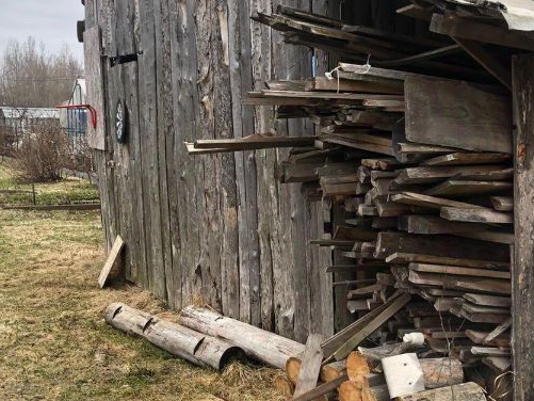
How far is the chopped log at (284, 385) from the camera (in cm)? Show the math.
Endpoints: (275, 375), (291, 397)
Physical size ~ 18.9 cm
Apparent size = sqrt((291 - 275)**2 + (397 - 375)**2) = 27 px
Focal length ~ 710 px
Depth = focal length * physical size / apparent size = 710 * 18.9 / 27 = 497.0 cm
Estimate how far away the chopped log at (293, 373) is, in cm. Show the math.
Endpoints: (299, 357), (292, 386)
Physical size ~ 19.1 cm
Apparent size = sqrt((299 - 292)**2 + (386 - 357)**2) = 30 px
Depth = focal length * physical size / apparent size = 710 * 19.1 / 30 = 452.0 cm
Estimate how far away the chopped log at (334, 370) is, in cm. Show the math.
Endpoints: (320, 372), (345, 372)
Physical size ~ 15.5 cm
Apparent size = 345 - 320 = 25 px
Depth = focal length * physical size / apparent size = 710 * 15.5 / 25 = 440.2 cm
